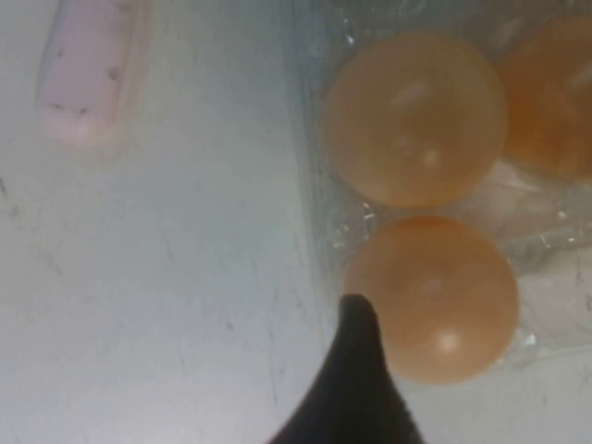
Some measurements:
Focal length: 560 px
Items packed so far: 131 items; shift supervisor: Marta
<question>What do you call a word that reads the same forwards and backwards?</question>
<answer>A palindrome</answer>
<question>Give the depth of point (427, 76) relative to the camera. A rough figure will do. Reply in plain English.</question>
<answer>Looks like 139 mm.</answer>
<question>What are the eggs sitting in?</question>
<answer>A clear plastic tray</answer>
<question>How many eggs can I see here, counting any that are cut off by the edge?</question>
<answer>There are three eggs in view.</answer>
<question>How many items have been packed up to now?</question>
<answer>131 items</answer>
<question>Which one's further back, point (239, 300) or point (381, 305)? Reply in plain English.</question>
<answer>Point (239, 300) is deeper.</answer>
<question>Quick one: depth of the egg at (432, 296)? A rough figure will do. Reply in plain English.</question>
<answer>Approximately 146 mm.</answer>
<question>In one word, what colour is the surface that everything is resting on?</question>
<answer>White</answer>
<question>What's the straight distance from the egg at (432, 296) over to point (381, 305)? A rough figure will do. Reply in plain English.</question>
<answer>Just about 13 mm.</answer>
